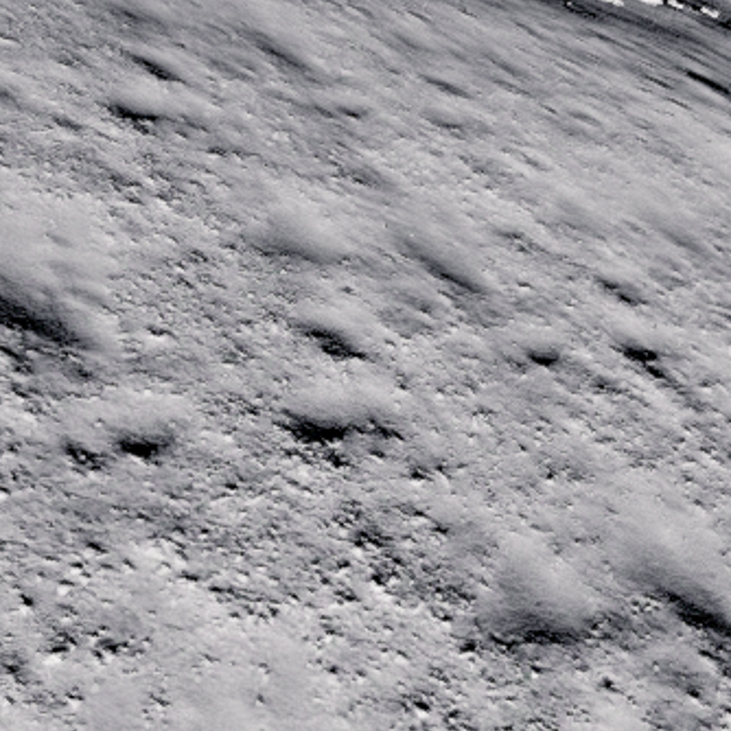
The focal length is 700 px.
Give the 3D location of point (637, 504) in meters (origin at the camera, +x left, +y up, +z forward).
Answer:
(-2.50, -1.30, 6.31)

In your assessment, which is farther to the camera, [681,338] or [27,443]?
[681,338]

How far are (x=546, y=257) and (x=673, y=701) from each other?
204 inches

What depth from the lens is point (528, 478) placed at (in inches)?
238

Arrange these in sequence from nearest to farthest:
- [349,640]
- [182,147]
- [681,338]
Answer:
1. [349,640]
2. [182,147]
3. [681,338]

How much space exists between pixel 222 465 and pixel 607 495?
11.4 feet

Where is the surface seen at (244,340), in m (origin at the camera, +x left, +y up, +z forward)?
(1.02, 0.17, 5.94)

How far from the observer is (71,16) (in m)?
8.42

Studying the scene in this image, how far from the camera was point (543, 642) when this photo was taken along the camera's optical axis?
195 inches

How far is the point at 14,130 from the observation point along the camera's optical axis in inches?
263

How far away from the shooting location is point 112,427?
4911 mm

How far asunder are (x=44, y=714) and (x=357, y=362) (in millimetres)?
3695

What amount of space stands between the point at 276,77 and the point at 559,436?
571cm

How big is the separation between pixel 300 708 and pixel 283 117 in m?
6.70

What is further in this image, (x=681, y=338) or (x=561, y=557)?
(x=681, y=338)

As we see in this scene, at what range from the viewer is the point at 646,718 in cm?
482

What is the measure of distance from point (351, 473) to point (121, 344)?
2.02 metres

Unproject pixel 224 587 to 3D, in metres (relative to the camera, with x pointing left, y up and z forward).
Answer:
(0.92, -1.45, 4.38)

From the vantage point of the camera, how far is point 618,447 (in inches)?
265

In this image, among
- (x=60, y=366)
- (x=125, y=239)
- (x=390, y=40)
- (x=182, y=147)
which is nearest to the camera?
(x=60, y=366)

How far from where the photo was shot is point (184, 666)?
156 inches

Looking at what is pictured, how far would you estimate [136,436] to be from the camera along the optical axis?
4929 mm

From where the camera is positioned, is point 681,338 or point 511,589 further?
point 681,338
